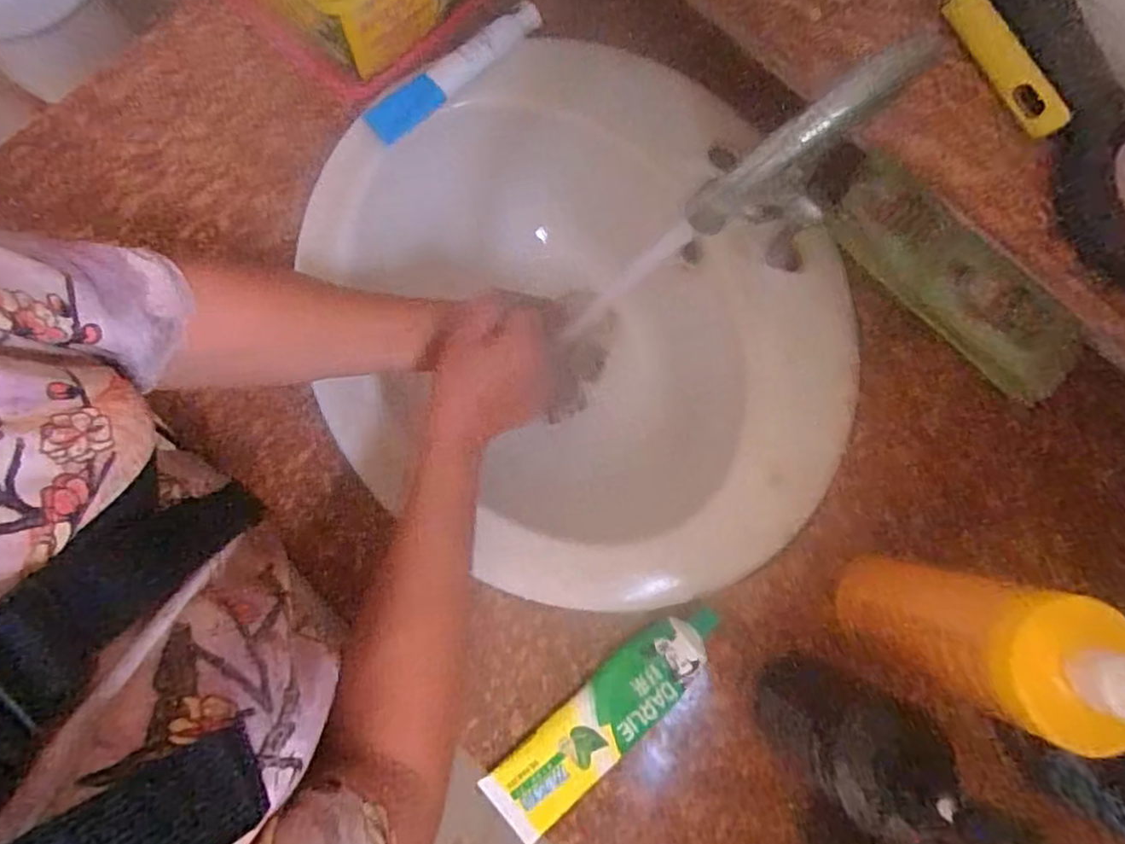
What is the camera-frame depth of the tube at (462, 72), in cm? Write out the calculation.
Opposite edges: (371, 134), (535, 6)
Physical size across the line of sight: about 18.1 cm
Size in pixels = sqrt((535 - 371)^2 + (134 - 6)^2) = 208 px
Focal length: about 650 px
Depth = focal length * physical size / size in pixels = 650 * 18.1 / 208 = 56.6 cm
